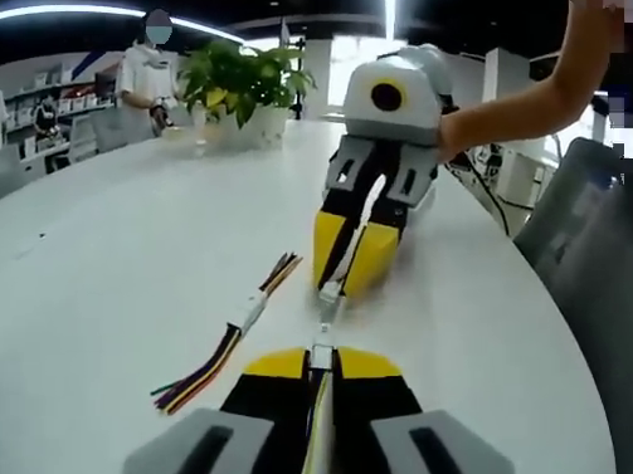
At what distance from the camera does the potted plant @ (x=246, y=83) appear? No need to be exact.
Roughly 57cm from the viewpoint.
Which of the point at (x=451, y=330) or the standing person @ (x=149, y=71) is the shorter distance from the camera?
The point at (x=451, y=330), I think.
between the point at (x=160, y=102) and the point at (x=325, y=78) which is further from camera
It would be the point at (x=325, y=78).
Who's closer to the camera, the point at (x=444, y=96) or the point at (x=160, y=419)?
Should be the point at (x=160, y=419).
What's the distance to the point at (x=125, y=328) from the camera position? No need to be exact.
The point at (x=125, y=328) sits about 13cm away.
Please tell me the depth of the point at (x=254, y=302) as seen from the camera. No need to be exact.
Somewhere near 16cm.
